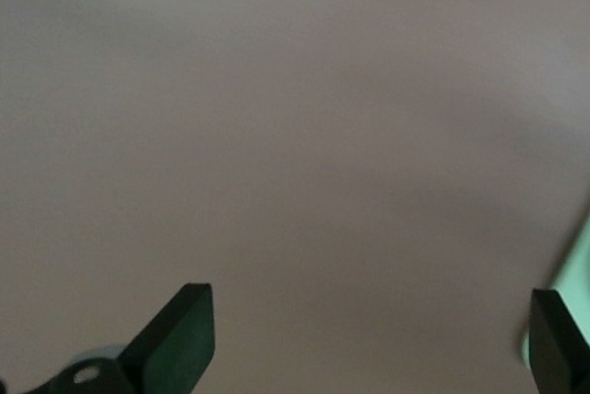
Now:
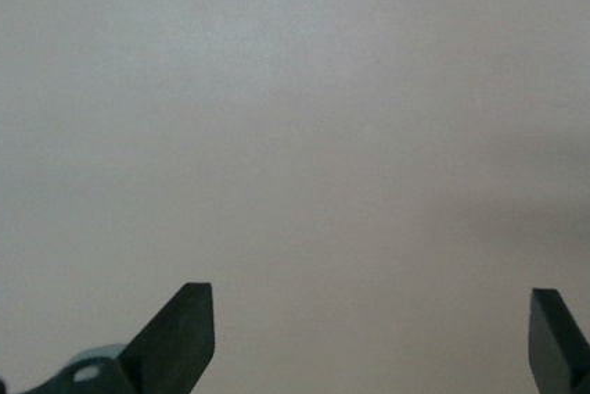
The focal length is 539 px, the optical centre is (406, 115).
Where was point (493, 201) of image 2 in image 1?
[238, 228]
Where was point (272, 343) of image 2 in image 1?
out of view
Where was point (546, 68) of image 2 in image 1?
[357, 92]
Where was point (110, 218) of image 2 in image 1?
out of view
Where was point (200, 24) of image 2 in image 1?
out of view
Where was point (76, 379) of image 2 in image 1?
on the gripper
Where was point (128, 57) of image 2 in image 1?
out of view
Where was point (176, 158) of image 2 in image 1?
out of view
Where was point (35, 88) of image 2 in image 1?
out of view
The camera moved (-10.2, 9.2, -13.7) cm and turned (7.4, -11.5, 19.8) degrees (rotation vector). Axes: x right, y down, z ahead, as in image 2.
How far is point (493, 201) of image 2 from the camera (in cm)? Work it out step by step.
In image 1: (238, 228)
Lens distortion: small
Corrected for the turn = (238, 228) rotated by (-7.4, 11.5, -19.8) degrees = (405, 330)
Parallax in y = 330 - 201 = 129 px
Pixels from centre = 330 - 115 = 215 px
Depth = (focal length · move down - pixels from centre · move ahead) / parallax = (539 · 9.2 - 215 · (-13.7)) / 129 = (4958.8 - (-2945.5)) / 129 = 7904.3 / 129 = 61.3 cm
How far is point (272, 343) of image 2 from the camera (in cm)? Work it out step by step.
In image 1: out of view, so can't triangulate
Depth by eye ≈ 63.0 cm
